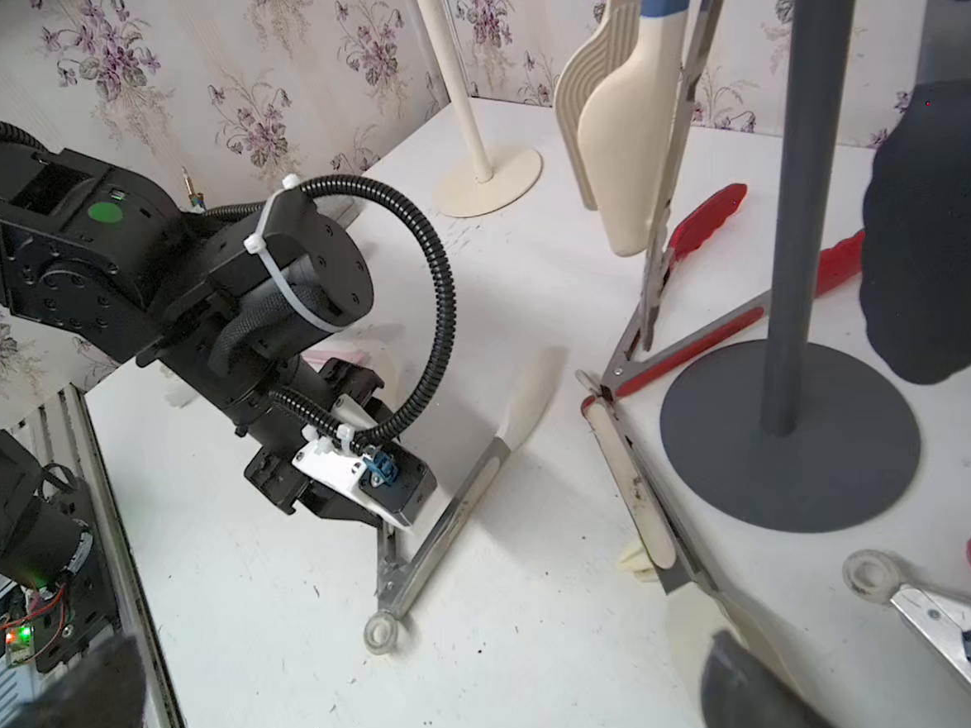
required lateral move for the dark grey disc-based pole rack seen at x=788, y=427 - right
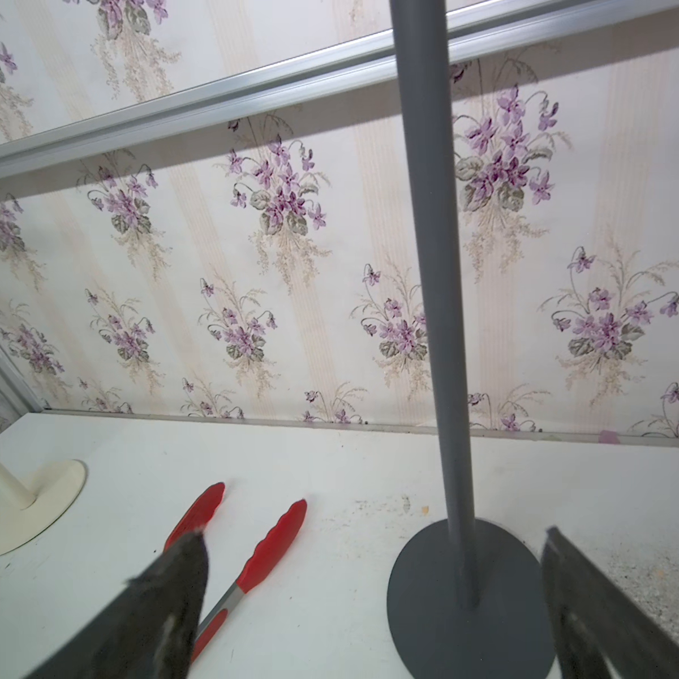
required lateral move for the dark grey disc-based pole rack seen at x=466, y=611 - right
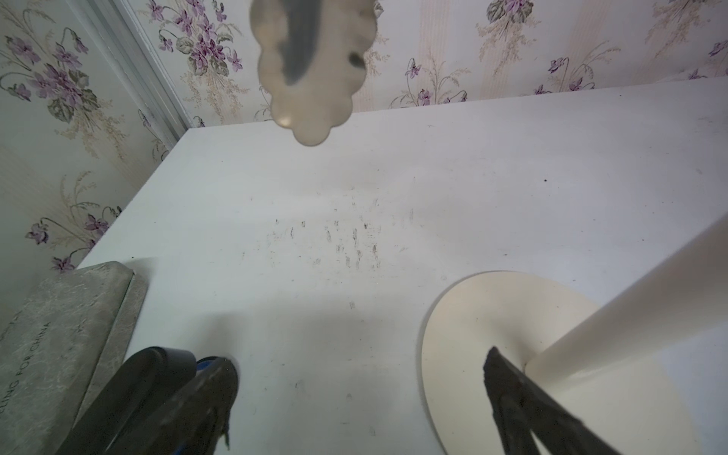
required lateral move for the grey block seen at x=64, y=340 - left
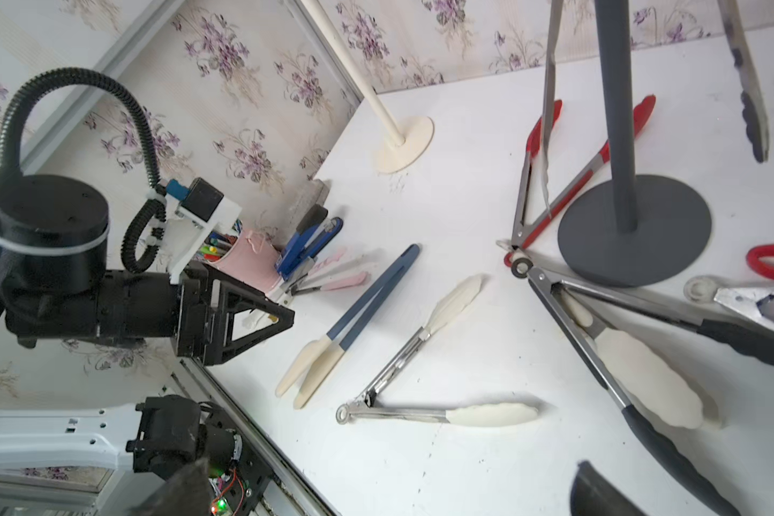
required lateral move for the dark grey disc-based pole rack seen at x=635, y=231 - right
